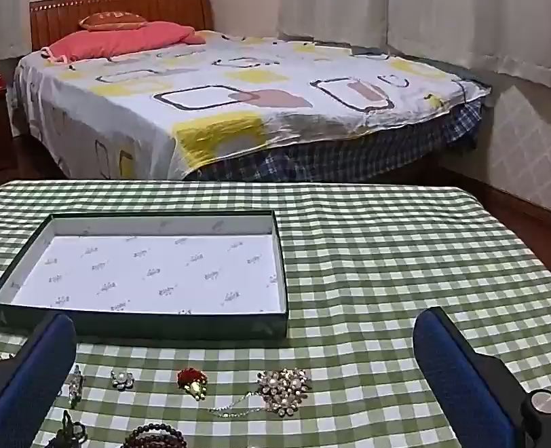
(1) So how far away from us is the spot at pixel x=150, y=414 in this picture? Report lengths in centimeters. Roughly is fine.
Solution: 32
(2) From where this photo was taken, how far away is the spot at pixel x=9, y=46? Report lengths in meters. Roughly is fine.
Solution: 1.98
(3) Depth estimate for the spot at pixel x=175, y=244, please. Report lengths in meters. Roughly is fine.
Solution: 0.55
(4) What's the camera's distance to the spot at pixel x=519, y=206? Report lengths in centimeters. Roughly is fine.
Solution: 167
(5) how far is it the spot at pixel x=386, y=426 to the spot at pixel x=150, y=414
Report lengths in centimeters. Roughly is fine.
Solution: 20
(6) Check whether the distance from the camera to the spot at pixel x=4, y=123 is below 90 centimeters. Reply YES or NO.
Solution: NO
